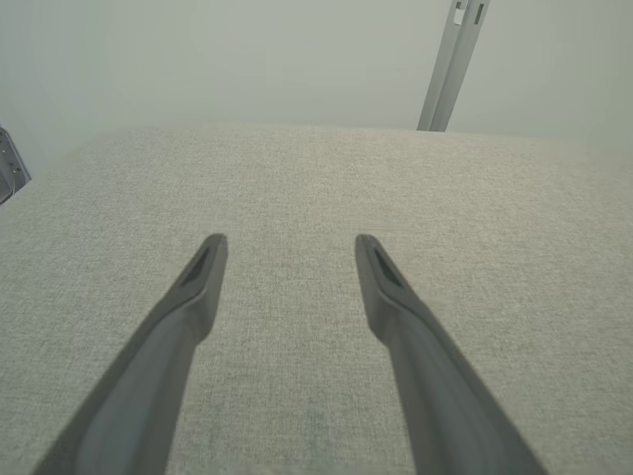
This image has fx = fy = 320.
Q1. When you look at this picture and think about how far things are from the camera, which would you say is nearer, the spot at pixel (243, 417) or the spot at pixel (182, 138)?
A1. the spot at pixel (243, 417)

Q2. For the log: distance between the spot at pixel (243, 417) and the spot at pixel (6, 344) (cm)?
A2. 14.6 cm

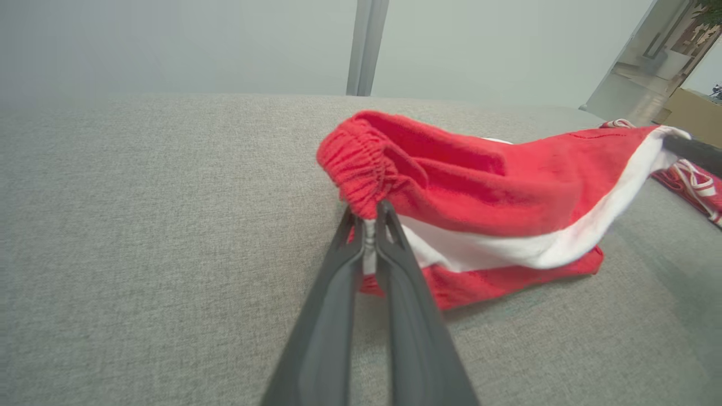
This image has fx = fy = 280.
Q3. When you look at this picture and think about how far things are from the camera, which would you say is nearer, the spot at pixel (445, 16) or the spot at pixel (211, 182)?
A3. the spot at pixel (211, 182)

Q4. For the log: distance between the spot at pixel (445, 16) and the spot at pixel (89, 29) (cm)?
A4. 74.0 cm

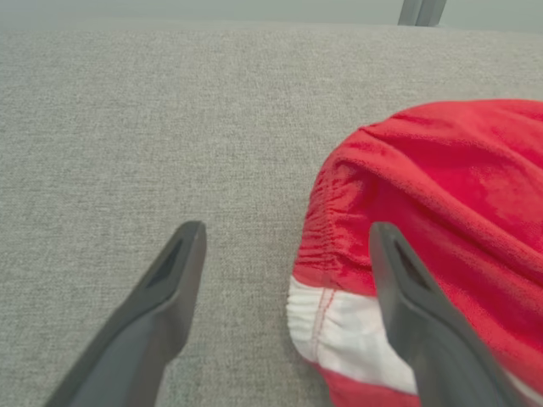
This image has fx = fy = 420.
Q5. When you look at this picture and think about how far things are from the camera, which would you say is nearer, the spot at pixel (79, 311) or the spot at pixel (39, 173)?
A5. the spot at pixel (79, 311)

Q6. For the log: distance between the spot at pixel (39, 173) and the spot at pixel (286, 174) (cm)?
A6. 11.7 cm

